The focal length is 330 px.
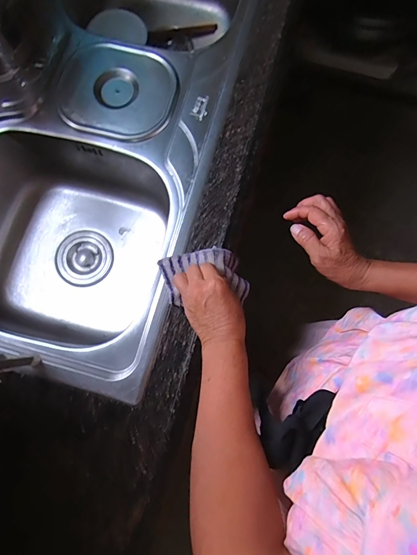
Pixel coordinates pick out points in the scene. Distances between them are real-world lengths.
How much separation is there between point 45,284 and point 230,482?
0.53 m

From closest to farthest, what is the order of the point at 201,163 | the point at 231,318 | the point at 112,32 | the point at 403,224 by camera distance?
1. the point at 231,318
2. the point at 201,163
3. the point at 112,32
4. the point at 403,224

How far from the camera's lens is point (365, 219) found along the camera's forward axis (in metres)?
1.26

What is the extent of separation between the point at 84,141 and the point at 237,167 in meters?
0.25

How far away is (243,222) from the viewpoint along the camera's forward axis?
1.602ft

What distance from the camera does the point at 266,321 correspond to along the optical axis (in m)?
0.97

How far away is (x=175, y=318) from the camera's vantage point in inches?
17.99

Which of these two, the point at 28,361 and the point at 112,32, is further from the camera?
the point at 112,32

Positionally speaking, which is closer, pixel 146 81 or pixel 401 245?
pixel 146 81

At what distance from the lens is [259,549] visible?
23.0cm

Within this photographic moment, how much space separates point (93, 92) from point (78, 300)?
0.36m

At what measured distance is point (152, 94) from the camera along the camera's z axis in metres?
0.54

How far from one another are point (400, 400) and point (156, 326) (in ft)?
0.98

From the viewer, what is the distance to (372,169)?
4.018ft

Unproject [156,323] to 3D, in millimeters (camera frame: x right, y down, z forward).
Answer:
(-72, 63, 453)

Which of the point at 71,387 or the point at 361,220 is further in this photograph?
the point at 361,220

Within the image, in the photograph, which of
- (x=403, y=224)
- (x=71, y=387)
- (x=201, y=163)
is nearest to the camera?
(x=71, y=387)

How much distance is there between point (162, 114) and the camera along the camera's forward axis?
1.756 feet

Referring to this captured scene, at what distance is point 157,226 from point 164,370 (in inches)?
12.25

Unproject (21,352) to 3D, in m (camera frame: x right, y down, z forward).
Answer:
(-0.257, 0.104, 0.456)

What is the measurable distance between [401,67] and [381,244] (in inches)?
27.21

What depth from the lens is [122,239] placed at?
2.196 feet

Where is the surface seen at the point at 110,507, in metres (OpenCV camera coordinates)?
(-0.123, 0.291, 0.418)
